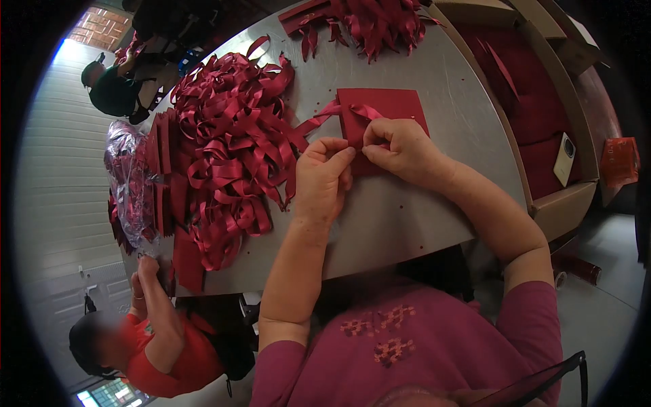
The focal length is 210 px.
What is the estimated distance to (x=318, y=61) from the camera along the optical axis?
33.6 cm

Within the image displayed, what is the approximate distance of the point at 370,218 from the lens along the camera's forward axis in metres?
0.36

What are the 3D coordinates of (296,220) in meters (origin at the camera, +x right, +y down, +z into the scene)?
(-0.049, 0.007, 0.274)

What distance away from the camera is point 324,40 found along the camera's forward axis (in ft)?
1.08

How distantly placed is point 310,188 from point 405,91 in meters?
0.23

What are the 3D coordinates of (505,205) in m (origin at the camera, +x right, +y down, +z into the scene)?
(0.229, -0.013, 0.207)

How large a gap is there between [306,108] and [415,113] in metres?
0.20

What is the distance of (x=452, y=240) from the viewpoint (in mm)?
303

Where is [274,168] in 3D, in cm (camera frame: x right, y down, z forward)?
(-10.7, -8.4, 36.0)

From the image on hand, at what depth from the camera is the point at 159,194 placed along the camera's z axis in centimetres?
40.7

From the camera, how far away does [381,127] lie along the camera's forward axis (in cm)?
23.0

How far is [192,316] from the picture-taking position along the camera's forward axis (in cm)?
58.5

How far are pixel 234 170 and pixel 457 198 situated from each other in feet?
1.17

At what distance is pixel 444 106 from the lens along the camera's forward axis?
0.939 ft

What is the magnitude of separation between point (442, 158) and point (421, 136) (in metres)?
0.04

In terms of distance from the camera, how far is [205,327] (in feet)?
1.95

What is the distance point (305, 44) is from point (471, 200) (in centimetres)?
42.7
